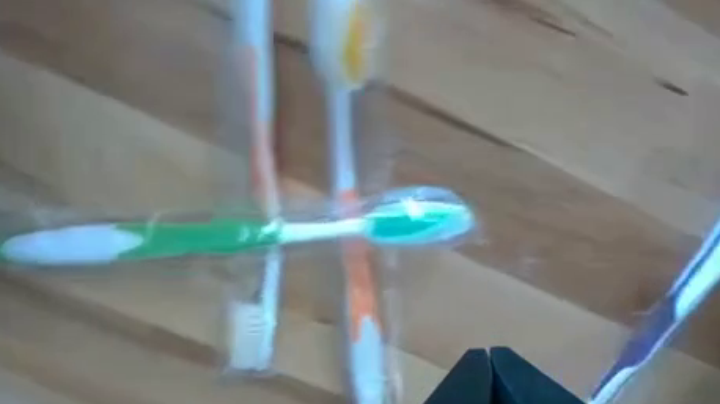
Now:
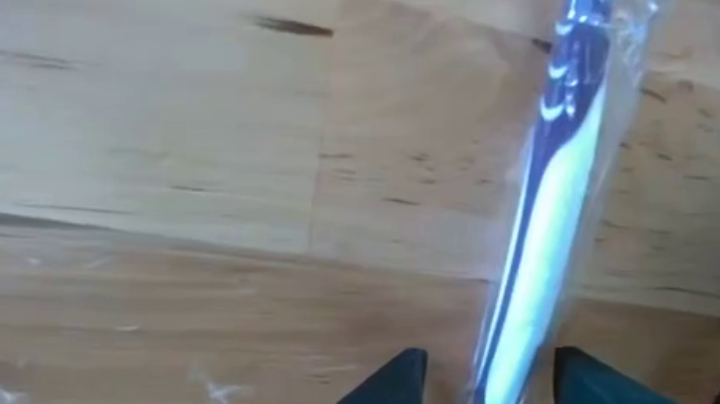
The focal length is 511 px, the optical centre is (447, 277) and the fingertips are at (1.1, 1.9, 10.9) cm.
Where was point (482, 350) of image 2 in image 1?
[679, 277]
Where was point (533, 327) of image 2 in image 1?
[714, 276]
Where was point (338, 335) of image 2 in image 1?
[607, 245]
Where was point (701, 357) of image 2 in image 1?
out of view
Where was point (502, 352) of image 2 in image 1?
[690, 278]
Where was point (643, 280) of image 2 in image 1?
out of view
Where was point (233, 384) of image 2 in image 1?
[538, 257]
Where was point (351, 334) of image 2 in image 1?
[614, 246]
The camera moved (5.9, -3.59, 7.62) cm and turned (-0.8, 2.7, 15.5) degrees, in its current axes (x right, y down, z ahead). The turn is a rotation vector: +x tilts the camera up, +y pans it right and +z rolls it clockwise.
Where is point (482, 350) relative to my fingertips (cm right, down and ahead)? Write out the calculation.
In image 1: (679, 277)
Lens distortion: small
With the camera's turn undone = (679, 277) rotated by (0.8, -2.7, -15.5) degrees = (642, 212)
Shift in x = 642 - 482 = 160 px
Pixels from centre = 642 - 447 = 195 px
Depth = (focal length · move right - pixels from centre · move ahead) / shift = (511 · 5.9 - 195 · 7.62) / 160 = (3014.9 - 1485.9) / 160 = 1529 / 160 = 9.6 cm
Right of the camera = (x - centre x) · depth / focal length = (482 - 447) · 9.6 / 511 = 0.7 cm
Down from the camera = (y - centre y) · depth / focal length = (350 - 277) · 9.6 / 511 = 1.4 cm
Offset = (right, down, depth) - fingertips = (0.7, 1.4, 9.6) - (1.1, 1.9, 10.9) = (-0.4, -0.5, -1.3) cm
Between the fingers? yes
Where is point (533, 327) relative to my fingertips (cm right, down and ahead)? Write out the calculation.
In image 1: (714, 276)
Lens distortion: small
With the camera's turn undone = (714, 276) rotated by (0.8, -2.7, -15.5) degrees = (674, 202)
Shift in x = 674 - 533 = 141 px
Pixels from centre = 674 - 447 = 227 px
Depth = (focal length · move right - pixels from centre · move ahead) / shift = (511 · 5.9 - 227 · 7.62) / 141 = (3014.9 - 1729.74) / 141 = 1285.16 / 141 = 9.1 cm
Right of the camera = (x - centre x) · depth / focal length = (533 - 447) · 9.1 / 511 = 1.5 cm
Down from the camera = (y - centre y) · depth / focal length = (327 - 277) · 9.1 / 511 = 0.9 cm
Offset = (right, down, depth) - fingertips = (1.5, 0.9, 9.1) - (1.1, 1.9, 10.9) = (0.4, -1.0, -1.8) cm
Between the fingers? maybe
